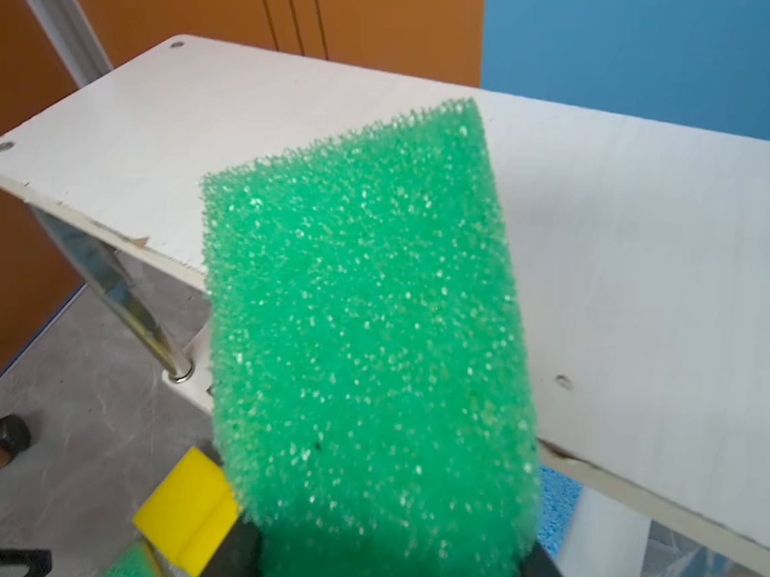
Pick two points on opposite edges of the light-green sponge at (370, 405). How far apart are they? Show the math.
True span: about 6.0 cm
Edges: (216, 426), (527, 384)
Span in pixels = sqrt((527 - 216)^2 + (426 - 384)^2) = 314 px
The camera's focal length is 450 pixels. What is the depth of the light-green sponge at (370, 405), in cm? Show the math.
Depth = focal length * true span / span in pixels = 450 * 6.0 / 314 = 8.6 cm
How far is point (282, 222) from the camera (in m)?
0.095
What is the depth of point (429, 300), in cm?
8.7
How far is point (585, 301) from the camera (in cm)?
18.0
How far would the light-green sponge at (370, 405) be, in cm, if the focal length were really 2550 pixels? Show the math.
Depth = focal length * true span / span in pixels = 2550 * 6.0 / 314 = 48.7 cm
